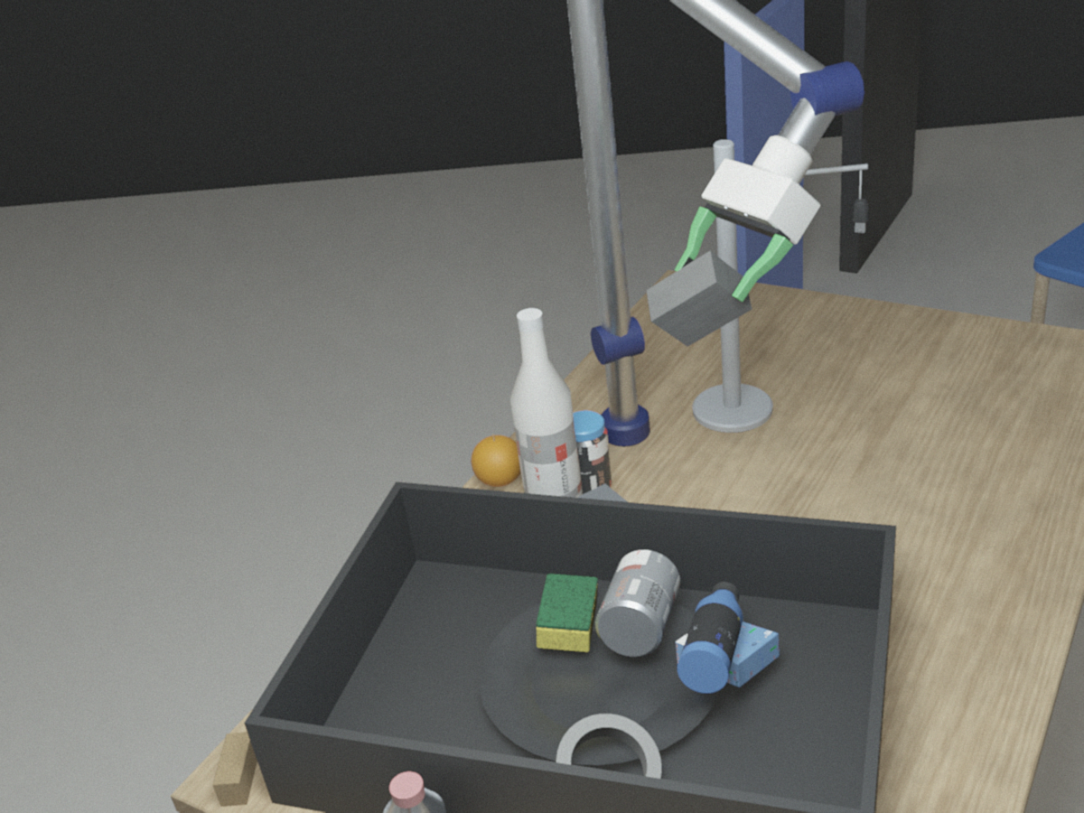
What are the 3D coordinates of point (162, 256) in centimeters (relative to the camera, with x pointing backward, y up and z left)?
(-415.1, 51.0, 129.5)

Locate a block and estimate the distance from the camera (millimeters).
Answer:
[696, 299], 1296 millimeters

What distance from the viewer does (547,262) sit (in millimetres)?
3782

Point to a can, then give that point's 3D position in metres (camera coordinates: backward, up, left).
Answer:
(638, 603), at (-1.303, -0.211, -0.103)

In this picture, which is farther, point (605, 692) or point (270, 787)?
point (605, 692)

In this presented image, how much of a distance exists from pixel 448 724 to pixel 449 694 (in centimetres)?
4.4

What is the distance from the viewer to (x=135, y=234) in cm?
434.5

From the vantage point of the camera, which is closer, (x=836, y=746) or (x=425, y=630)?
(x=836, y=746)

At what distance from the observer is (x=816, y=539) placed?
1368mm

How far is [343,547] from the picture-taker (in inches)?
106.15

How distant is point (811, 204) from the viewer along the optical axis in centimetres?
129.1

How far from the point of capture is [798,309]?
2.007 metres

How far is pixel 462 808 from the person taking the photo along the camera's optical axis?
3.858 feet

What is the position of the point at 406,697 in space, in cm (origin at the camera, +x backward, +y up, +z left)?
(-136.5, -32.7, 15.2)

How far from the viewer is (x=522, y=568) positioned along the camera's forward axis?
1522 mm

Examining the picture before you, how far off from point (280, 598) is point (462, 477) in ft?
1.727

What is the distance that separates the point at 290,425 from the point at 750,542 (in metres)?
1.967

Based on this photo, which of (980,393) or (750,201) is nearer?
(750,201)

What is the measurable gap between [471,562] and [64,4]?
3.551 m
